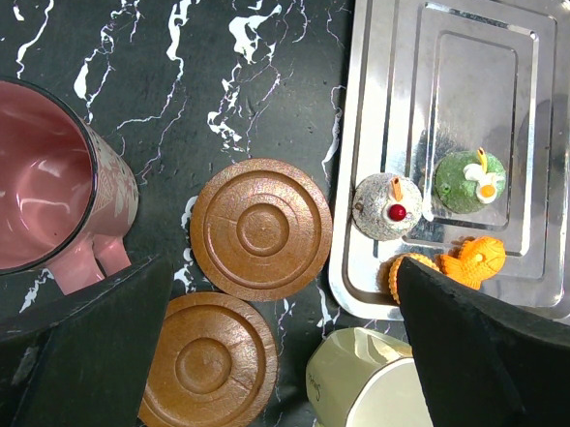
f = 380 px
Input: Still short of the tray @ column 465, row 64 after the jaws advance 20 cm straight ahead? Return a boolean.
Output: true
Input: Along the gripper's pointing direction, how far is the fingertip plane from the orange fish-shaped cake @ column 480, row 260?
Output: 9.6 cm
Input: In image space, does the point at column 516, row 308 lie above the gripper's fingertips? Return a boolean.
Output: false
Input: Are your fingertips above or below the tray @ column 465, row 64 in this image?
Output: below
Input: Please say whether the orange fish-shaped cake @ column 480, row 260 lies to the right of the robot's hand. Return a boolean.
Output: true
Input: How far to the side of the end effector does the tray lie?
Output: 16.5 cm to the right
